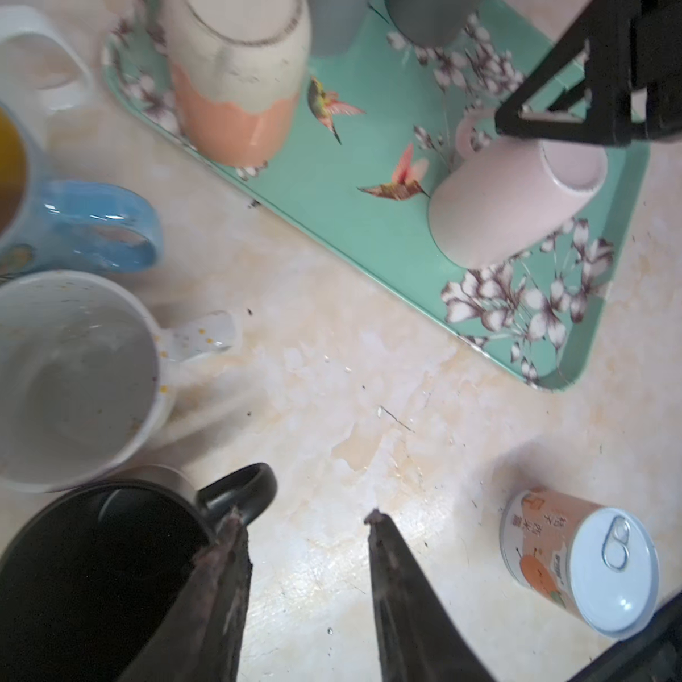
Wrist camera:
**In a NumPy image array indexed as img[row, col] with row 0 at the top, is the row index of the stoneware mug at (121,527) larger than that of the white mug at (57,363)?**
yes

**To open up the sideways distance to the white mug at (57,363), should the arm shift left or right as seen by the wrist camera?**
right

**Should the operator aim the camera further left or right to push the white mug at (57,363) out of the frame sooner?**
right

